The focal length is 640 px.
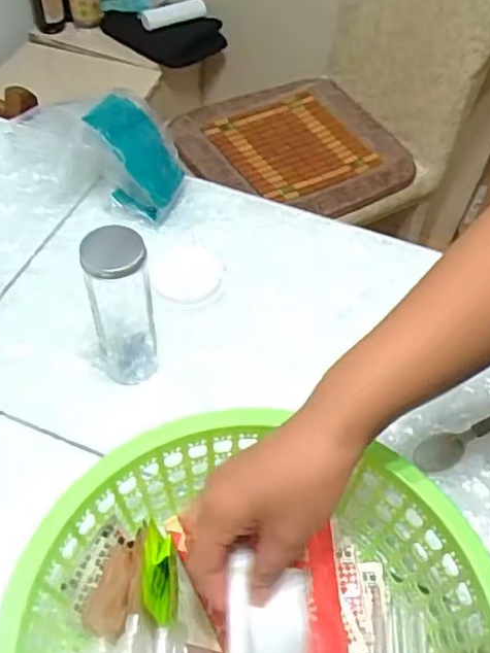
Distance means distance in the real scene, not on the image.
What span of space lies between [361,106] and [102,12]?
645 mm

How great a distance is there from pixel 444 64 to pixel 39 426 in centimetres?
98.0

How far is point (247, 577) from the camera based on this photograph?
1.311 ft

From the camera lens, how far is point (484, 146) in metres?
1.705

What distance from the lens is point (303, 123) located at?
1.368m

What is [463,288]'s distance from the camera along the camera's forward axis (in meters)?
0.361

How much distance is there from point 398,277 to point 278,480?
0.404m

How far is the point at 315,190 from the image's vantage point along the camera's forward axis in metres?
1.255

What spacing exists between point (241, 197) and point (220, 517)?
49.4 centimetres

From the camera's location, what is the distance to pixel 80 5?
146.0 centimetres

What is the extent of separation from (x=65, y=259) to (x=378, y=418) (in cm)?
46.0

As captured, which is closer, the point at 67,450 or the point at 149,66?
the point at 67,450

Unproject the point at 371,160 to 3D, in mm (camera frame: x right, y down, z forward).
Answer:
(257, -337, 1304)

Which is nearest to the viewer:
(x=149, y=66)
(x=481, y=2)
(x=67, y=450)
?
(x=67, y=450)

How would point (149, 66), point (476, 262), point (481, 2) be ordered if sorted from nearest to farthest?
point (476, 262), point (481, 2), point (149, 66)

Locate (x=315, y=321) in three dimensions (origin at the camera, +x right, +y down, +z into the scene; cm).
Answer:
(7.5, -0.5, 68.3)

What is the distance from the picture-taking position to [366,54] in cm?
132.2

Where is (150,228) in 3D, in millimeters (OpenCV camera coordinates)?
(-111, -115, 745)

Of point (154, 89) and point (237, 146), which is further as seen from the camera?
point (154, 89)

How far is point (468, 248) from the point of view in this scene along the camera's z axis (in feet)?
1.192

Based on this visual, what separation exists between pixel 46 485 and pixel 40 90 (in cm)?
127.9

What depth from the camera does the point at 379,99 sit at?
133.9 cm

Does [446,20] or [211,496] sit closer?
[211,496]
